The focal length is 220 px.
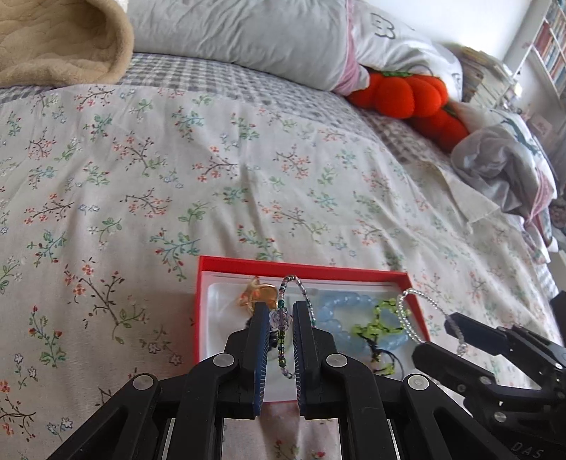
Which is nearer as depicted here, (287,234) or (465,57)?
(287,234)

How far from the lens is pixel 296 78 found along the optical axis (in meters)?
0.58

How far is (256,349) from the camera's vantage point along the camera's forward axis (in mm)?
85

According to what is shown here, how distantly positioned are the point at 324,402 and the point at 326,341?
0.03 meters

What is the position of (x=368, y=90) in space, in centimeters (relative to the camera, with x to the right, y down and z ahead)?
(24.9, -43.3, 65.0)

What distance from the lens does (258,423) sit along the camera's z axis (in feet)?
0.51

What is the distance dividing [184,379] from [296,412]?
134 millimetres

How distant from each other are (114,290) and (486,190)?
2.497 ft

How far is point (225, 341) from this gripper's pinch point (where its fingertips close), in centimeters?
4.8

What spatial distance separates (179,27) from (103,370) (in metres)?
0.64

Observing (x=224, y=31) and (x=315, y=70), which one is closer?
(x=224, y=31)

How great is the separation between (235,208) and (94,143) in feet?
0.73

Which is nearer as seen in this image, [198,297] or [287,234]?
[198,297]

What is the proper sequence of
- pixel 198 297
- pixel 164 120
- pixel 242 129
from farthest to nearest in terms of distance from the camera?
pixel 242 129
pixel 164 120
pixel 198 297

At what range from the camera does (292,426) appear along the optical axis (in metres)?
0.16

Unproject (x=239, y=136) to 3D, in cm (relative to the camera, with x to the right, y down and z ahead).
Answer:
(-6.2, -14.2, 34.3)

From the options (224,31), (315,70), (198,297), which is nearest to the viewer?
(198,297)

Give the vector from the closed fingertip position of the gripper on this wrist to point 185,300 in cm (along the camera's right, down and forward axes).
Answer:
(-7.9, 1.6, 6.6)

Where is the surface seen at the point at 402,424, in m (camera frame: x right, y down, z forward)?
(0.035, 0.056, 0.057)

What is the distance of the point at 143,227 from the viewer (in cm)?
22.4

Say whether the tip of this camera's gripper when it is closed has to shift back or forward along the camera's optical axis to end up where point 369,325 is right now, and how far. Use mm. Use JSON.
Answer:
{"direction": "forward", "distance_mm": 47}

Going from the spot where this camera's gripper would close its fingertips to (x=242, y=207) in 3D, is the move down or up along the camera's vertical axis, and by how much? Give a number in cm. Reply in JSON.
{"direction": "up", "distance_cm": 7.0}

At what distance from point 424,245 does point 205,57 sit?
0.62m

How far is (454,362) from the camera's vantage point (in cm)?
11.0

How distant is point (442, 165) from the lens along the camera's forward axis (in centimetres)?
57.0

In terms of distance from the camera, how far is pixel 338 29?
0.48 m

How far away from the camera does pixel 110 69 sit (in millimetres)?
269
